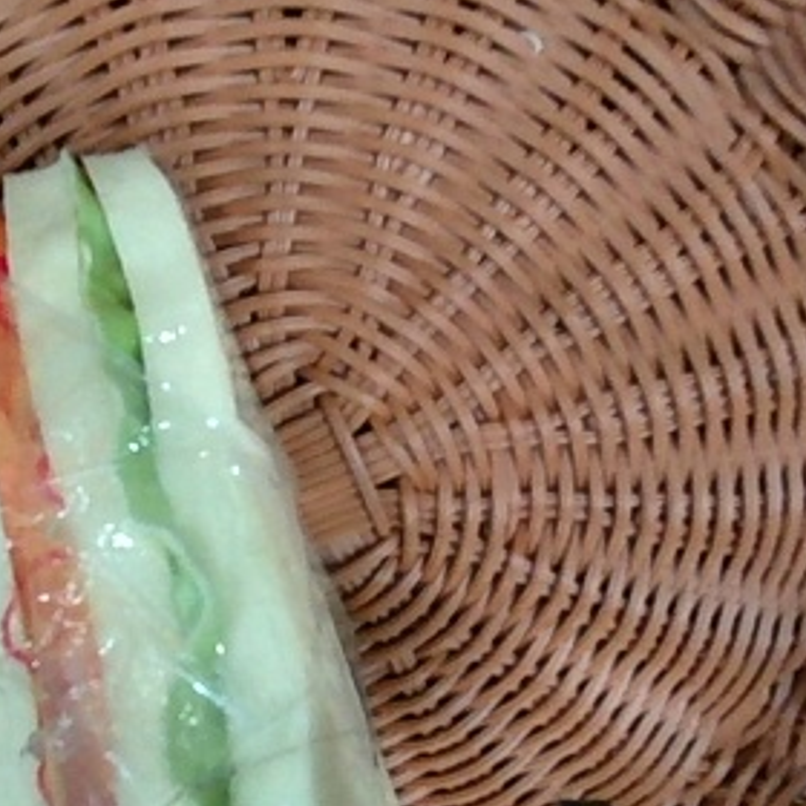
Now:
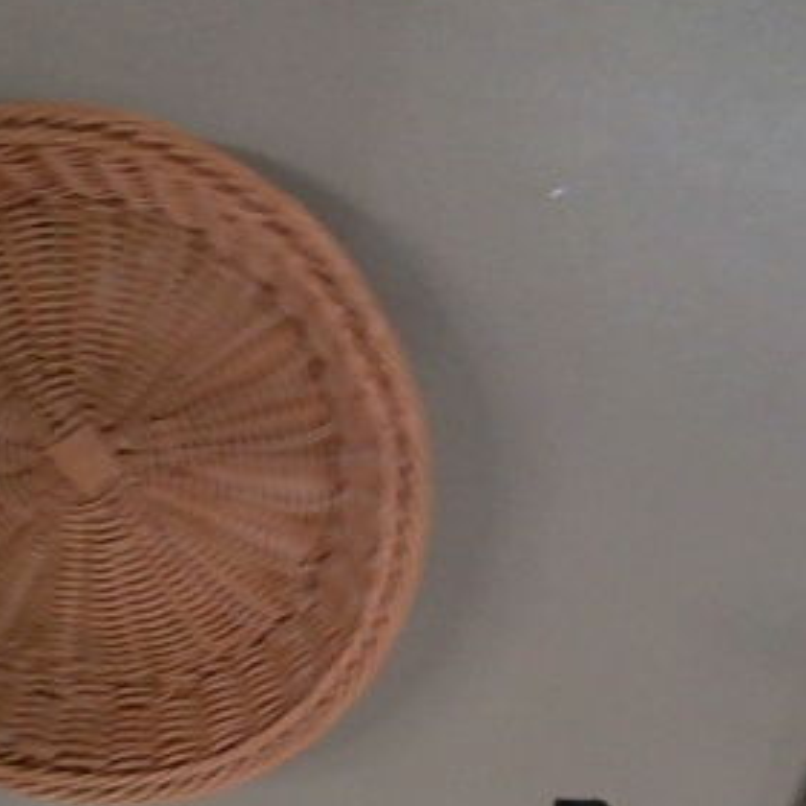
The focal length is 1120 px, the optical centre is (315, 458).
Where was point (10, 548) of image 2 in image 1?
hidden
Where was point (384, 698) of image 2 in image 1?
out of view
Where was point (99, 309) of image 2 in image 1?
[391, 145]
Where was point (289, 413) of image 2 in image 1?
[770, 433]
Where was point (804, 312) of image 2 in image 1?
out of view
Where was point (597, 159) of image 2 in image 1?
out of view
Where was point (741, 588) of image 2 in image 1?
out of view
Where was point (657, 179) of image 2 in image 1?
out of view
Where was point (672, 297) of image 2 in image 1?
out of view
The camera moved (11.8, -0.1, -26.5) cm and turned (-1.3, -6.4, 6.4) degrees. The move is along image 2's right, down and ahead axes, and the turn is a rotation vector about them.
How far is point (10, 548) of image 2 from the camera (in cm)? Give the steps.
Match in image 1: hidden, so can't triangulate
Estimated depth ≈ 50.2 cm
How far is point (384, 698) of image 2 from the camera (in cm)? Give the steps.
Match in image 1: out of view, so can't triangulate
Estimated depth ≈ 51.5 cm
